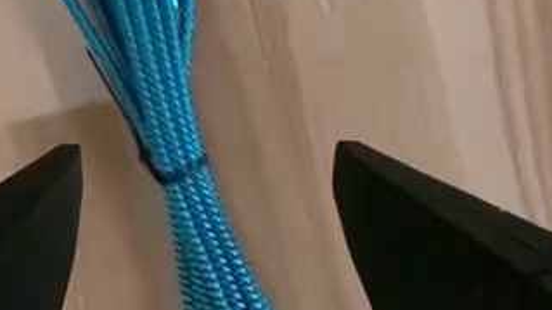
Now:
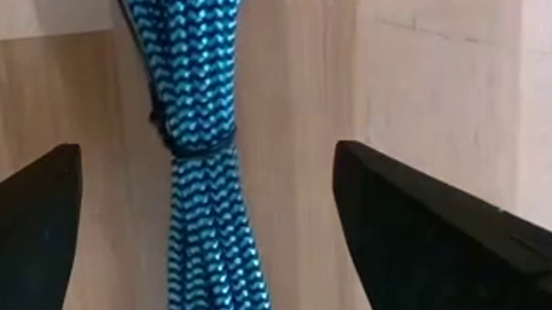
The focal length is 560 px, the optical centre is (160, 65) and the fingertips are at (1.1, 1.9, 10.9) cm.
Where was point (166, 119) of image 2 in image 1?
[151, 158]
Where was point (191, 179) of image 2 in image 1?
[174, 199]
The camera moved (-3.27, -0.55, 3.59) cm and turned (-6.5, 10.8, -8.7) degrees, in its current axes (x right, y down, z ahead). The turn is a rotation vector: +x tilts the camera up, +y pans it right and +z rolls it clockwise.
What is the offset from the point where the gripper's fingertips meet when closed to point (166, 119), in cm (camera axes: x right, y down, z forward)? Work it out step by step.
Match in image 1: (151, 158)
Lens distortion: small
Corrected for the turn = (151, 158) rotated by (6.5, -10.8, 8.7) degrees = (35, 85)
Disparity in x = 35 - 166 = -131 px
Pixels from centre = 35 - 160 = -125 px
Depth = (focal length * move right - pixels from centre * move ahead) / disparity = (560 * (-3.27) - (-125) * 3.59) / (-131) = (-1831.2 - (-448.75)) / (-131) = -1382.45 / (-131) = 10.6 cm
Right of the camera = (x - centre x) * depth / focal length = (166 - 160) * 10.6 / 560 = 0.1 cm
Down from the camera = (y - centre y) * depth / focal length = (119 - 65) * 10.6 / 560 = 1.0 cm
From the fingertips = (right, down, depth) - fingertips = (0.1, 1.0, 10.6) - (1.1, 1.9, 10.9) = (-1.0, -0.9, -0.3) cm
Is that point where the fingertips would close? yes
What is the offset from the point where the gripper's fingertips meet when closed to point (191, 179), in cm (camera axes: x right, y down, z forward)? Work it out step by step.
Match in image 1: (174, 199)
Lens distortion: small
Corrected for the turn = (174, 199) rotated by (6.5, -10.8, 8.7) degrees = (53, 128)
Disparity in x = 53 - 191 = -138 px
Pixels from centre = 53 - 160 = -107 px
Depth = (focal length * move right - pixels from centre * move ahead) / disparity = (560 * (-3.27) - (-107) * 3.59) / (-138) = (-1831.2 - (-384.13)) / (-138) = -1447.07 / (-138) = 10.5 cm
Right of the camera = (x - centre x) * depth / focal length = (191 - 160) * 10.5 / 560 = 0.6 cm
Down from the camera = (y - centre y) * depth / focal length = (179 - 65) * 10.5 / 560 = 2.1 cm
From the fingertips = (right, down, depth) - fingertips = (0.6, 2.1, 10.5) - (1.1, 1.9, 10.9) = (-0.5, 0.2, -0.4) cm
Is that point where the fingertips would close? yes
